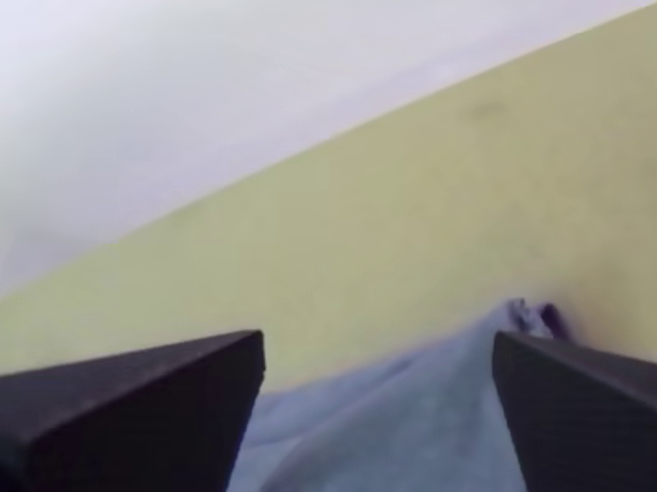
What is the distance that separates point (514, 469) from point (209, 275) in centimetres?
31.7

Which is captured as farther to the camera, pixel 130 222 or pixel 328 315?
pixel 130 222

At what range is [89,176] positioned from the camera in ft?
2.315

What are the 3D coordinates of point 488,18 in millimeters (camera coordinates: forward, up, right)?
(529, 232, 161)

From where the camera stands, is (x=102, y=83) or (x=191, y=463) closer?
(x=191, y=463)

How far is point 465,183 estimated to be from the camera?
406mm

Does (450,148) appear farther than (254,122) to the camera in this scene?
No

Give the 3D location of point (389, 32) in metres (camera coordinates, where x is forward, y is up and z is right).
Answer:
(0.541, 0.216, 0.059)

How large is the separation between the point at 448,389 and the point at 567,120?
213 millimetres

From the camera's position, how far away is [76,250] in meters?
0.860

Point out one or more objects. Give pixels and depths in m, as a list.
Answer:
- t-shirt [417, 481]: 0.336 m

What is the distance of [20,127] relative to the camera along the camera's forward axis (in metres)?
0.611

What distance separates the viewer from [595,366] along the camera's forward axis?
0.226 feet

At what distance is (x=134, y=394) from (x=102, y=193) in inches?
29.13

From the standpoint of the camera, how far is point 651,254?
0.313 m

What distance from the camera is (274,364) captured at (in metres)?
0.435

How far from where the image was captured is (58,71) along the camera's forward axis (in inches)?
21.44

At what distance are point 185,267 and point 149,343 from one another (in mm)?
82
